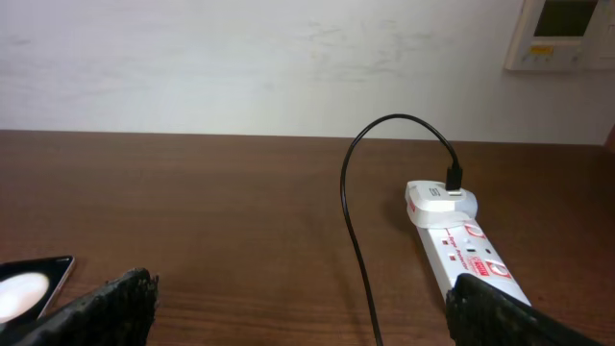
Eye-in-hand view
the phone at <33, 278> lateral offset	26 centimeters to the left.
depth reading for the phone at <33, 278>	30 centimeters.
